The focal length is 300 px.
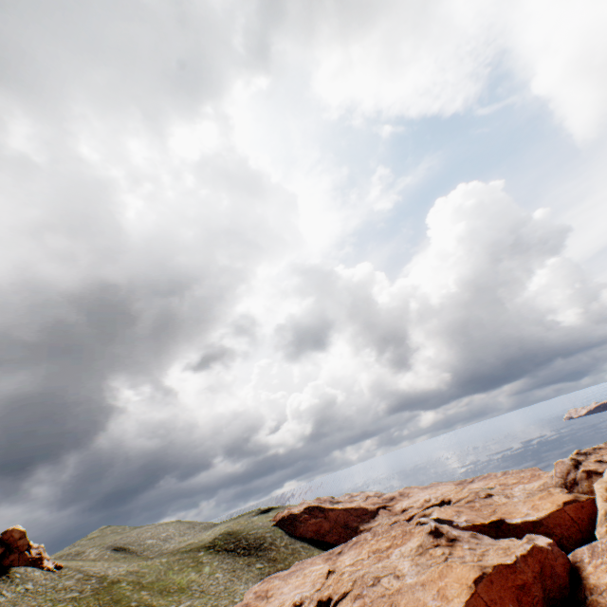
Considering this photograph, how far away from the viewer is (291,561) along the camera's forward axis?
5981cm

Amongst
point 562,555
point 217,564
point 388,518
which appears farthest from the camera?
point 388,518

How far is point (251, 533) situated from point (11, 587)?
42.0 metres

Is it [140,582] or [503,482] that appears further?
[503,482]

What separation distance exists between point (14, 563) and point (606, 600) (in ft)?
297

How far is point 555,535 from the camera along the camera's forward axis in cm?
4894

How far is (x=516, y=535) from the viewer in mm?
51031

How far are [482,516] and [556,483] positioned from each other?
23636 millimetres

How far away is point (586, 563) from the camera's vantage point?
3894cm

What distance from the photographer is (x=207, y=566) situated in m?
59.0

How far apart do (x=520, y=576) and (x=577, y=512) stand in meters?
25.4

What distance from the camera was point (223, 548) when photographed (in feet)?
214

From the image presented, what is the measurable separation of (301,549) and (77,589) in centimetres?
4037

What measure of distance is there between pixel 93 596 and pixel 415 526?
5661cm

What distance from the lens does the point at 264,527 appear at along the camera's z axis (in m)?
73.4

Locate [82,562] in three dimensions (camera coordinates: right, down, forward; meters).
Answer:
(-46.56, 54.54, 63.81)

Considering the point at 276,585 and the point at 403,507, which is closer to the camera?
the point at 276,585

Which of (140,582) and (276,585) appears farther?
(140,582)

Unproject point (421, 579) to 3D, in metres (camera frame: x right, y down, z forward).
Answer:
(14.60, 34.07, 37.53)

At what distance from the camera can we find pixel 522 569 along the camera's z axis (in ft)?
116

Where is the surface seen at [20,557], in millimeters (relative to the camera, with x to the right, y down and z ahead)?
(-52850, 47361, 56656)

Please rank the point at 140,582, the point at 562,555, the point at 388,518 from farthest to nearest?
the point at 388,518 → the point at 140,582 → the point at 562,555

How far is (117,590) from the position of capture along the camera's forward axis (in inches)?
2056
